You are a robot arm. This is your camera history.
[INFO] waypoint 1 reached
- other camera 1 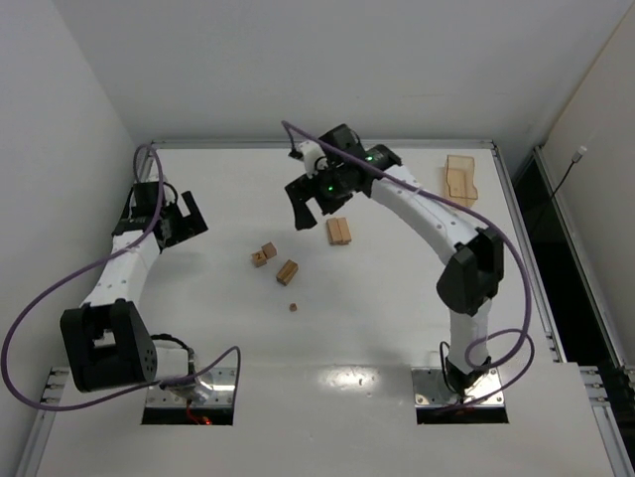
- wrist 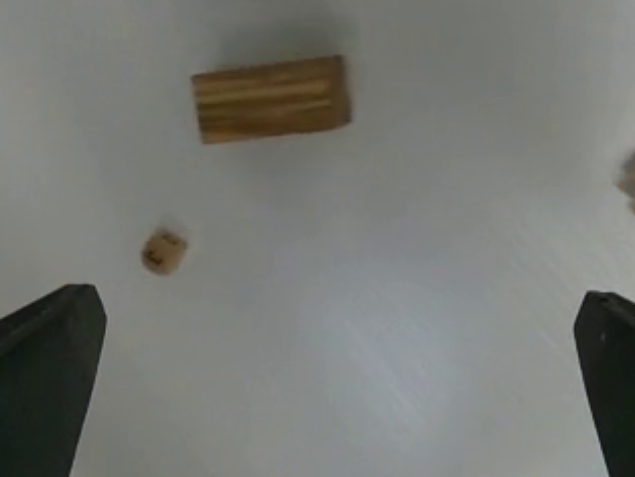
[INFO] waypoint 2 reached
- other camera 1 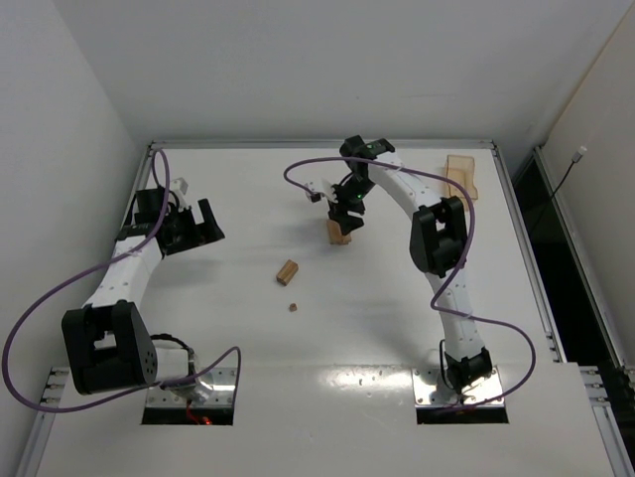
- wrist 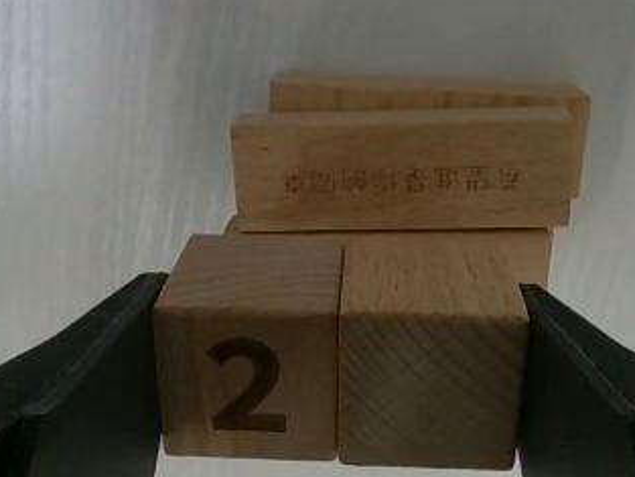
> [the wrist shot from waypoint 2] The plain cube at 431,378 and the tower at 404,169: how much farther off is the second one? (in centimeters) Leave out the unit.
4.8
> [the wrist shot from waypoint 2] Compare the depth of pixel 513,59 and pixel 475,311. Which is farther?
pixel 513,59
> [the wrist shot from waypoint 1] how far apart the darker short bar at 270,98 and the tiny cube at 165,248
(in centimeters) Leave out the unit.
9.5
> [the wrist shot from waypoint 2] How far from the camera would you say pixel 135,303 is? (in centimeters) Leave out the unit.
13.5
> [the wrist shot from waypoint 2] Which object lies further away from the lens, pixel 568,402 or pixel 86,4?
pixel 86,4
